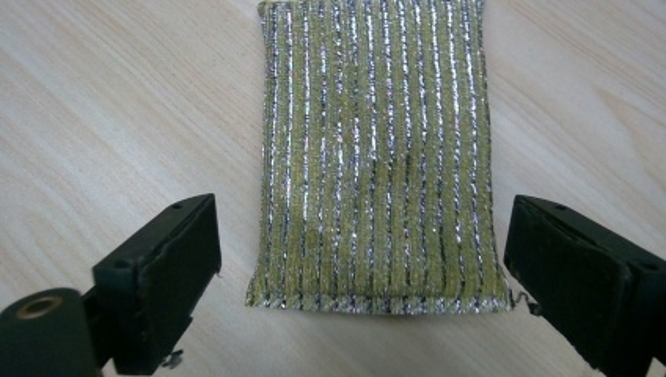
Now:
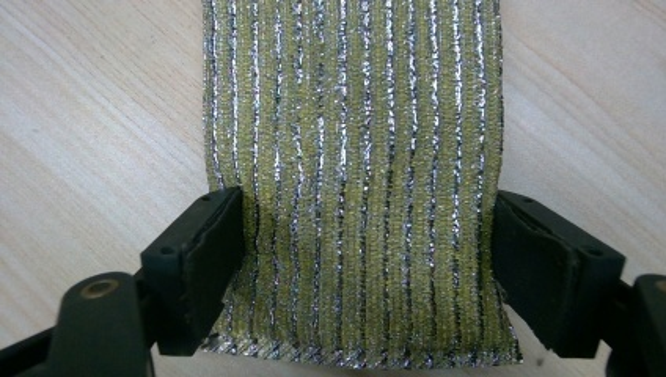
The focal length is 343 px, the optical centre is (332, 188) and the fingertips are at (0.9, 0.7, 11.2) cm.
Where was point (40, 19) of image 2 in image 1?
[127, 46]
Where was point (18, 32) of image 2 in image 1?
[109, 56]
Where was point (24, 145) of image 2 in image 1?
[106, 140]
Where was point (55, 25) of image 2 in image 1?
[139, 51]
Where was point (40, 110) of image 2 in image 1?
[121, 114]
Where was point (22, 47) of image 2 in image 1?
[112, 67]
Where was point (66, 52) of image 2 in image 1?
[146, 71]
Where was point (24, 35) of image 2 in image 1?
[114, 58]
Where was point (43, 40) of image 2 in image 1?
[128, 61]
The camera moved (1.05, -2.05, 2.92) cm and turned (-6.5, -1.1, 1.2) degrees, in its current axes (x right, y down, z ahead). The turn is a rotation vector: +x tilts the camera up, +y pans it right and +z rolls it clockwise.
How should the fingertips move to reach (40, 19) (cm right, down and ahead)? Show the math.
In image 1: (127, 46)
Lens distortion: small
Without the rotation = (127, 46) rotated by (6.5, 1.1, -1.2) degrees = (121, 5)
Shift in x = 121 − 40 = 81 px
Pixels from centre = 121 − 332 = -211 px
Depth = (focal length × move right − pixels from centre × move ahead) / shift = (343 × 1.05 − (-211) × 2.92) / 81 = (360.15 − (-616.12)) / 81 = 976.27 / 81 = 12.1 cm
Right of the camera = (x − centre x) × depth / focal length = (40 − 332) × 12.1 / 343 = -10.3 cm
Down from the camera = (y − centre y) × depth / focal length = (19 − 188) × 12.1 / 343 = -6.0 cm
Offset = (right, down, depth) − fingertips = (-10.3, -6.0, 12.1) − (0.9, 0.7, 11.2) = (-11.2, -6.7, 0.9) cm
Between the fingers? no
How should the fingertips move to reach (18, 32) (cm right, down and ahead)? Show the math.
In image 1: (109, 56)
Lens distortion: small
Without the rotation = (109, 56) rotated by (6.5, 1.1, -1.2) degrees = (104, 16)
Shift in x = 104 − 18 = 86 px
Pixels from centre = 104 − 332 = -228 px
Depth = (focal length × move right − pixels from centre × move ahead) / shift = (343 × 1.05 − (-228) × 2.92) / 86 = (360.15 − (-665.76)) / 86 = 1025.91 / 86 = 11.9 cm
Right of the camera = (x − centre x) × depth / focal length = (18 − 332) × 11.9 / 343 = -10.9 cm
Down from the camera = (y − centre y) × depth / focal length = (32 − 188) × 11.9 / 343 = -5.4 cm
Offset = (right, down, depth) − fingertips = (-10.9, -5.4, 11.9) − (0.9, 0.7, 11.2) = (-11.8, -6.1, 0.7) cm
Between the fingers? no
